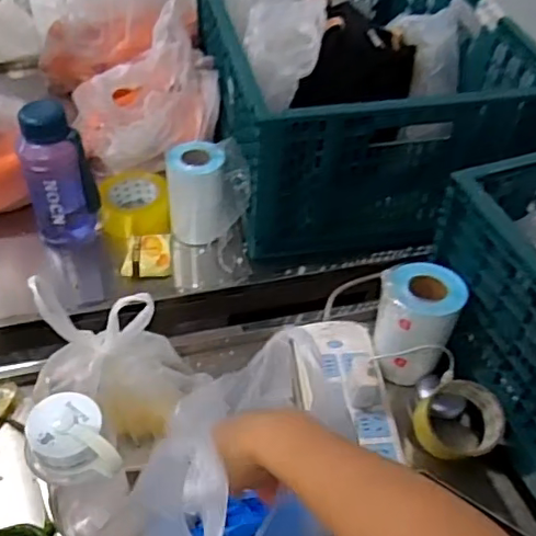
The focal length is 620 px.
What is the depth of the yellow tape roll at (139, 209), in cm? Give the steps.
Edge pixels: (101, 205), (169, 205)
True size ~ 10.7 cm
Apparent size = 169 - 101 = 68 px
Depth = focal length * true size / apparent size = 620 * 10.7 / 68 = 97.6 cm
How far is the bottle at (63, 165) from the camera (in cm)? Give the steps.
Edge pixels: (37, 99), (77, 246)
True size ~ 22.1 cm
Apparent size = sqrt((77 - 37)**2 + (246 - 99)**2) = 152 px
Depth = focal length * true size / apparent size = 620 * 22.1 / 152 = 90.1 cm
